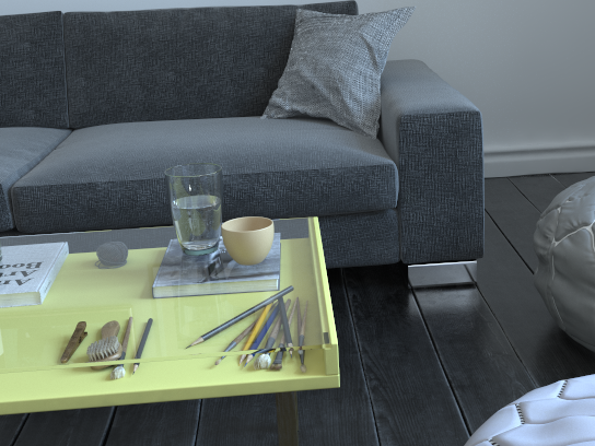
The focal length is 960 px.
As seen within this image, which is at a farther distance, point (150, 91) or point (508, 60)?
point (508, 60)

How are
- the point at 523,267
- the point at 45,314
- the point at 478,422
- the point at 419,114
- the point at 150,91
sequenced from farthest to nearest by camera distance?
the point at 45,314 > the point at 150,91 > the point at 523,267 > the point at 419,114 > the point at 478,422

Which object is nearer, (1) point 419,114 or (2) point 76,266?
(1) point 419,114

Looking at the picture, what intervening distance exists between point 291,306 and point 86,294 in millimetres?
2263

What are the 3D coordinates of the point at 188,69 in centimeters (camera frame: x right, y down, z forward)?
(-34, -49, 308)

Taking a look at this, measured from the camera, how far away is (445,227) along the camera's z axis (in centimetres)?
250

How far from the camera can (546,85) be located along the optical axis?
11.7 ft

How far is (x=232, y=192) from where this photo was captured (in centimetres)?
242

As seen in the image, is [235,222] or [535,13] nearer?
[235,222]

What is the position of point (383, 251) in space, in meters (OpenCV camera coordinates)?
(0.23, 0.08, 2.51)

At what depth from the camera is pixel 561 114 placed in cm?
359

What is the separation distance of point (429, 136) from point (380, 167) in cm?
15

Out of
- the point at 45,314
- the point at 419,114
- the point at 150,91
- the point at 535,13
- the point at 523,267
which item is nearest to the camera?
the point at 419,114

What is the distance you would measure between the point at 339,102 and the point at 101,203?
0.78m

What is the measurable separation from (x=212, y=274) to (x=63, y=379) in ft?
32.2

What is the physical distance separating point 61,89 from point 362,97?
995 millimetres

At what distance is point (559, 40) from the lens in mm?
3514

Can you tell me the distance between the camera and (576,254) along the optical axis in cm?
200

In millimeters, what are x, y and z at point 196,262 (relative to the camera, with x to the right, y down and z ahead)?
(-1145, 450, 11159)

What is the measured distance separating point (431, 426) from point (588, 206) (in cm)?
60

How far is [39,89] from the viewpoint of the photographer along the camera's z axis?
3.10m

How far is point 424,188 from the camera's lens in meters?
2.46

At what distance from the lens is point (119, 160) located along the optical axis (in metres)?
2.51
